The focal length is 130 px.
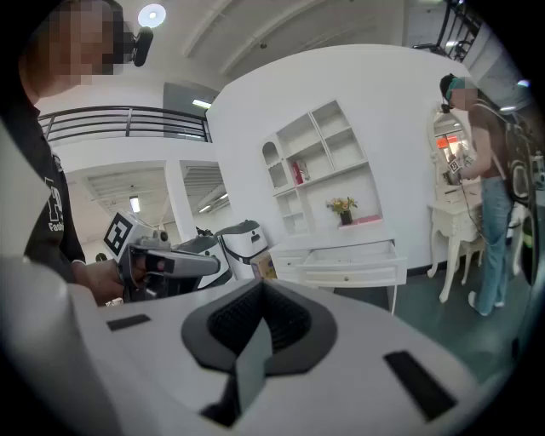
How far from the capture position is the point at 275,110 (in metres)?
1.396

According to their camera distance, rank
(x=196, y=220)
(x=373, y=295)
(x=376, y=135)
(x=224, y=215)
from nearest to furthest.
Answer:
(x=376, y=135) < (x=373, y=295) < (x=224, y=215) < (x=196, y=220)

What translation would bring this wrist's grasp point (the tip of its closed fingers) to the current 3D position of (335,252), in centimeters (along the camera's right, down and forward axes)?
(49.7, 20.3, 74.4)

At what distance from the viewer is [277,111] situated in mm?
1388

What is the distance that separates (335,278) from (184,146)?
8.730 ft

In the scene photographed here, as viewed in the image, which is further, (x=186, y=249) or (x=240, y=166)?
(x=240, y=166)

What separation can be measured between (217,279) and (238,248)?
43.6 centimetres

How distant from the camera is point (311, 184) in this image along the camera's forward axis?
138.5 cm

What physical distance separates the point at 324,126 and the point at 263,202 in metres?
1.235

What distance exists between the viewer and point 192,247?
1.024 metres

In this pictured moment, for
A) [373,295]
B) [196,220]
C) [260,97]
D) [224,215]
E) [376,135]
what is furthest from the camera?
[196,220]

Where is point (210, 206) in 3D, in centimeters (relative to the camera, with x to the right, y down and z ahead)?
(-264.3, -50.0, 574.2)

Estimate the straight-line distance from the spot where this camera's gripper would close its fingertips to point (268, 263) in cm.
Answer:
125.5

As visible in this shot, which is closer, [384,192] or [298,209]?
[384,192]

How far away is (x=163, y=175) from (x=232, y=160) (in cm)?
167.2

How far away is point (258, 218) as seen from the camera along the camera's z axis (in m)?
1.996

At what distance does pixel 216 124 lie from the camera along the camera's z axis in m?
2.137

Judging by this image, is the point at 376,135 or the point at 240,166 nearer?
the point at 376,135

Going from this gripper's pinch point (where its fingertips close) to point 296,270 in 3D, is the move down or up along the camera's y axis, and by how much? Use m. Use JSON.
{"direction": "down", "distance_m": 0.280}

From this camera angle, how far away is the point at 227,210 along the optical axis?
5.134m

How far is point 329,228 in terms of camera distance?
123.5cm

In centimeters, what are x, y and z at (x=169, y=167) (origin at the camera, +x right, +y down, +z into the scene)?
(-150.0, -76.3, 161.9)

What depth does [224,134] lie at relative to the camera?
2.060 m

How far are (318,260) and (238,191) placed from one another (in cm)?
167.7

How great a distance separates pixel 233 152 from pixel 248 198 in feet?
2.792

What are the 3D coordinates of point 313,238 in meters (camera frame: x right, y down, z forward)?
(0.418, 0.195, 1.110)

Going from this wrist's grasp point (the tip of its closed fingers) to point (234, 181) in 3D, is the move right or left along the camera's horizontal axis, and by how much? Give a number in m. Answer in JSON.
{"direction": "left", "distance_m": 0.557}
